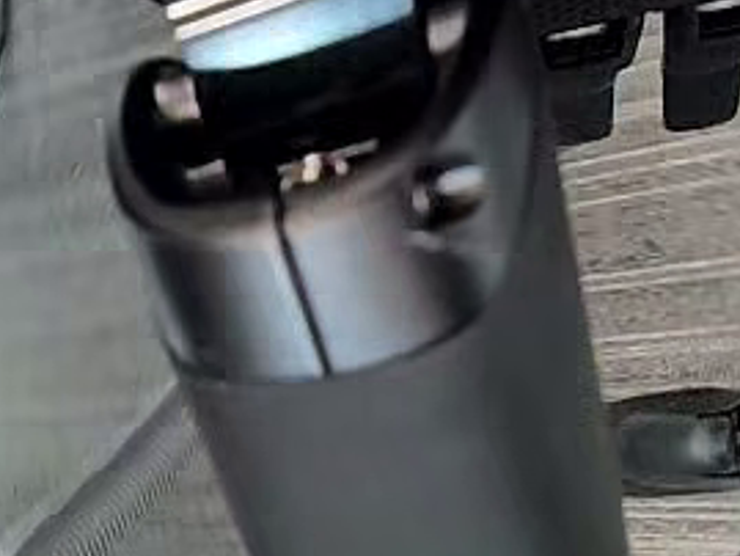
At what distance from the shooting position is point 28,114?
2.730ft

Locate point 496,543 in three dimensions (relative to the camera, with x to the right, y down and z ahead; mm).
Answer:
(9, 18, 56)

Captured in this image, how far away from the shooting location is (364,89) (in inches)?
2.03

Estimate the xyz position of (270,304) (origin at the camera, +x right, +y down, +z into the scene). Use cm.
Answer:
(-0.6, 0.2, 4.9)

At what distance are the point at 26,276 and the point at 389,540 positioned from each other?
82.8 centimetres

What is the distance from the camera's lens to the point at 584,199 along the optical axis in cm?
67.2

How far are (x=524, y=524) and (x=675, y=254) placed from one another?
637 millimetres

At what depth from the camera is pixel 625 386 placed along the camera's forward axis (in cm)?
64.6

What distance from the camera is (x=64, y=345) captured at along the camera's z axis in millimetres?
798

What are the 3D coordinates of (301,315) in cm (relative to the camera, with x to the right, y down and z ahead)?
(-0.4, 0.2, 4.9)

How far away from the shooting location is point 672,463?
59.1 cm

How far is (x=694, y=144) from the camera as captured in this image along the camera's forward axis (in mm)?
660

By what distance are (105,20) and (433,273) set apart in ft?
2.810

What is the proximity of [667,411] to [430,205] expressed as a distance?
634mm

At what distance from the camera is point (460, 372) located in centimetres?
5.1

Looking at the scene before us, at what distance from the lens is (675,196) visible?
658 millimetres

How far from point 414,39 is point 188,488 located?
2.562ft
